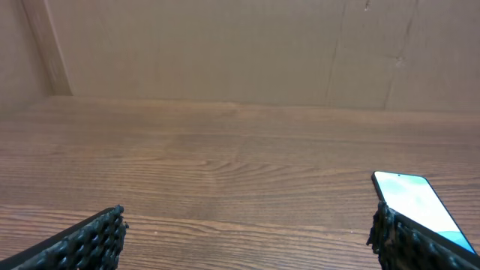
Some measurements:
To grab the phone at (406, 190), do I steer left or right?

Right

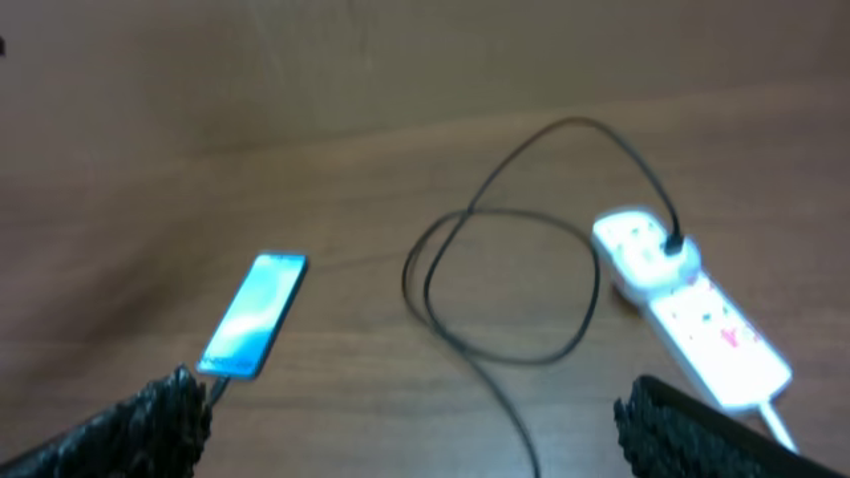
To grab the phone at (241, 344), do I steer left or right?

Left

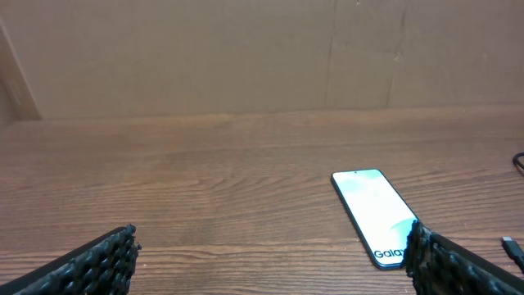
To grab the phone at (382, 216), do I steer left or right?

Right

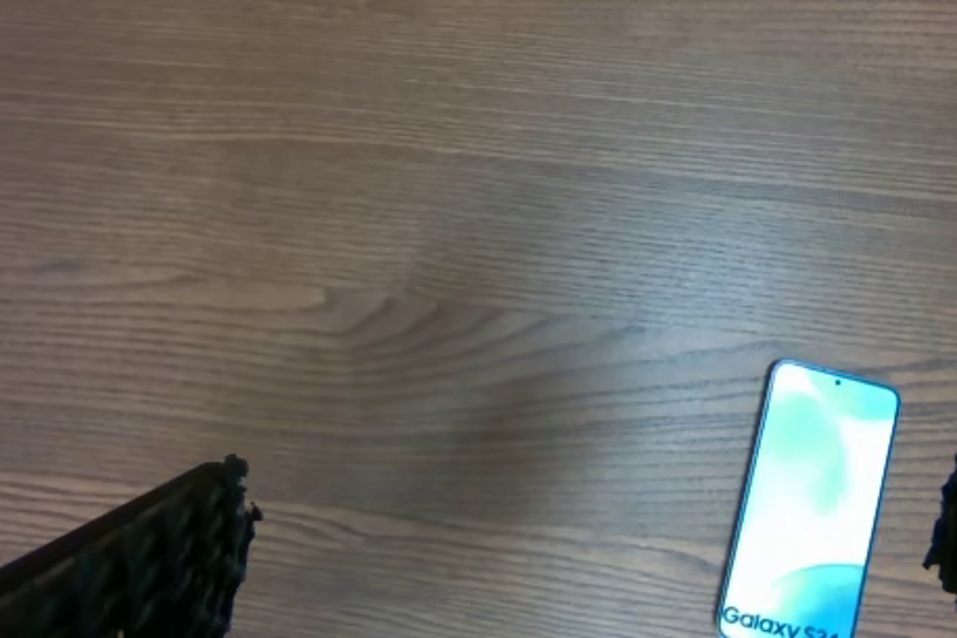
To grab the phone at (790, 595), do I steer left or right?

Right

